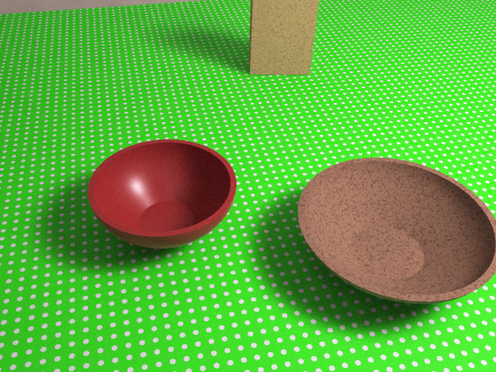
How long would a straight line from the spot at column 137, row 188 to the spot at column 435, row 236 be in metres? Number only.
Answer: 0.222
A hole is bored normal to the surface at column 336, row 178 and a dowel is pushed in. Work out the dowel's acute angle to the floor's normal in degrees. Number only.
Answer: 54
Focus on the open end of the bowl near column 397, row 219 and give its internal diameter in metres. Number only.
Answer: 0.124
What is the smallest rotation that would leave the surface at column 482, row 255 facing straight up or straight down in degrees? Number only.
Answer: 50
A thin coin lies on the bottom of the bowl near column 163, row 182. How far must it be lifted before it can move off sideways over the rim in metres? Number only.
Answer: 0.036
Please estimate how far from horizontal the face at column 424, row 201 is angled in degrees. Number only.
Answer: 39
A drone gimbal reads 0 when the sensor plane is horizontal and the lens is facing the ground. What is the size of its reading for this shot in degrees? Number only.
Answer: 49
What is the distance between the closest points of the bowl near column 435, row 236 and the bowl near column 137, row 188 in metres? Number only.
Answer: 0.044
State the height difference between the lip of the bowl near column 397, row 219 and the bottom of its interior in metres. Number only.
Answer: 0.032
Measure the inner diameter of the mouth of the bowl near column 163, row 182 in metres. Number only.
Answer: 0.094
